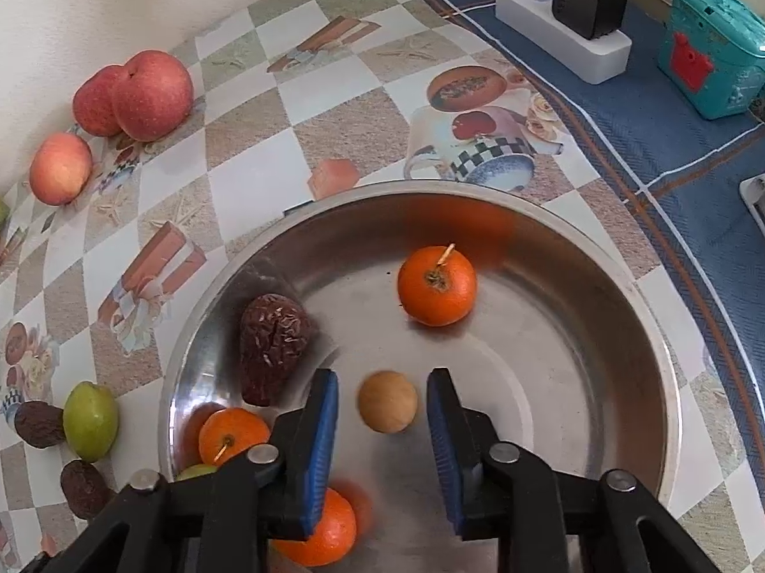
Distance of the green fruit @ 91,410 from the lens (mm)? Close to 175 millimeters.
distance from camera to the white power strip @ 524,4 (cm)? 22.8 centimeters.
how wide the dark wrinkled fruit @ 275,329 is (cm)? 3.0 centimeters, roughly.
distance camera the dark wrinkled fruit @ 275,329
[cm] 17.0 centimeters.
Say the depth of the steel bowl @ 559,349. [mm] It's 165 millimeters away.
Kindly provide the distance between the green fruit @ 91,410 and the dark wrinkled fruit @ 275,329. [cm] Roughly 13.4 centimeters.
